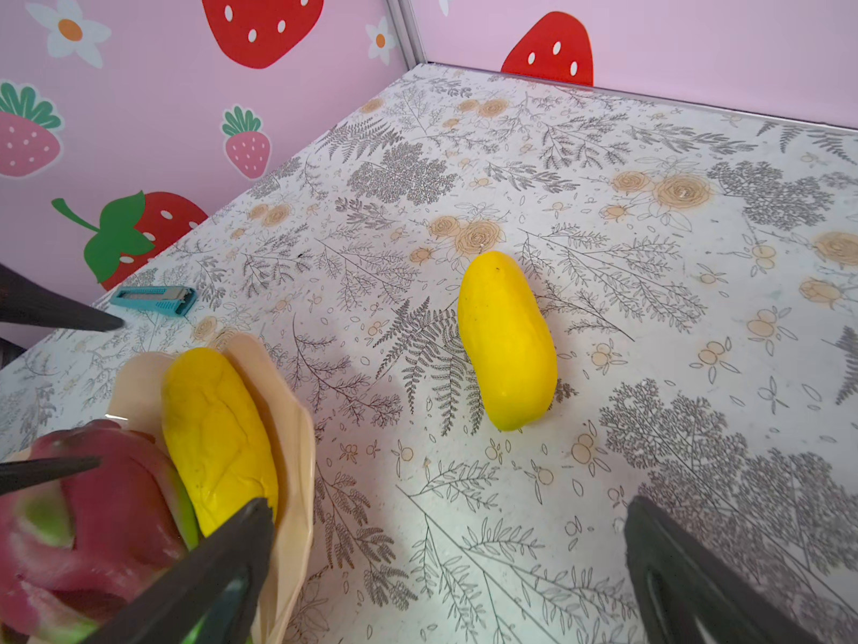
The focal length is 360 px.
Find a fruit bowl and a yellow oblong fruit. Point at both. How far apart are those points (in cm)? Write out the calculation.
Fruit bowl: at (292, 448), depth ≈ 19.9 cm
Yellow oblong fruit: at (503, 330), depth ≈ 21.2 cm
Difference in the image plane ≈ 13.3 cm
Depth difference = 21.2 − 19.9 = 1.3 cm
Straight-line distance = √(difference in the image plane² + depth difference²) = √(13.3² + 1.3²) = 13.4 cm
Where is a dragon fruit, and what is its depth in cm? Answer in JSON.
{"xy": [81, 538], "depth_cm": 17.2}
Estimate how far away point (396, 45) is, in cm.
64.3
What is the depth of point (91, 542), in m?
0.173
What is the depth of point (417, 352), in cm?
28.3
